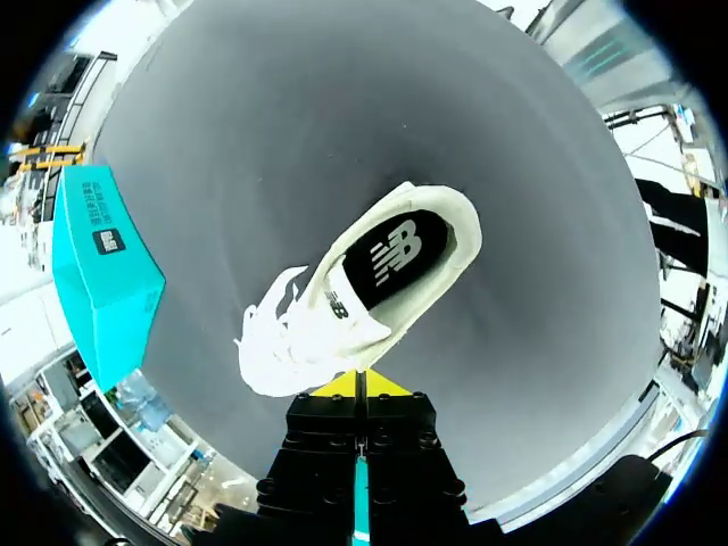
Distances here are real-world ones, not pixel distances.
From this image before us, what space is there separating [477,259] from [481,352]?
0.112 metres

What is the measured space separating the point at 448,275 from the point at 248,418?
0.382 m

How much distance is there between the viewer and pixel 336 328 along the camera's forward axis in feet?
0.487

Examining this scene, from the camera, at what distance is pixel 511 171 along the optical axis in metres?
0.204

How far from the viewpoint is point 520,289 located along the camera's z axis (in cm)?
23.1

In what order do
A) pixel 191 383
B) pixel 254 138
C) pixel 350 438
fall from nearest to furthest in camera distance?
1. pixel 350 438
2. pixel 254 138
3. pixel 191 383

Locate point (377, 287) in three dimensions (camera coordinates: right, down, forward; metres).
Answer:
(0.013, 0.007, 0.212)

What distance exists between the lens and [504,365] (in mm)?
254

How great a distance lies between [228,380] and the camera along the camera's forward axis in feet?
1.000

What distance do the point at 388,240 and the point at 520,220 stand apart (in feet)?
0.504

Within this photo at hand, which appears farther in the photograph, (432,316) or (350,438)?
(432,316)

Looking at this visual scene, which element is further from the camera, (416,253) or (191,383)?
(191,383)

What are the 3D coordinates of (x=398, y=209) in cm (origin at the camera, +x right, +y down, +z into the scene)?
(2.3, -4.3, 14.6)

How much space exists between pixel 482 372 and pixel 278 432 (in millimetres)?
327

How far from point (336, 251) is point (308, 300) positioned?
0.037 metres

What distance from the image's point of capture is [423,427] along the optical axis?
69 mm

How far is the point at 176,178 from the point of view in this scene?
0.241 meters

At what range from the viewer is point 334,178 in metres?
0.226

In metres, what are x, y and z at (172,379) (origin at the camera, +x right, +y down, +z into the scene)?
(-0.375, 0.199, 0.333)

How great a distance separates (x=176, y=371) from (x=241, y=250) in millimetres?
297

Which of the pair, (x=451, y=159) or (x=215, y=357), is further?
(x=215, y=357)

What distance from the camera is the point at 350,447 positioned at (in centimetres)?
6.3

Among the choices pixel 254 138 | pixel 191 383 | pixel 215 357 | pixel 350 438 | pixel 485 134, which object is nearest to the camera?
pixel 350 438
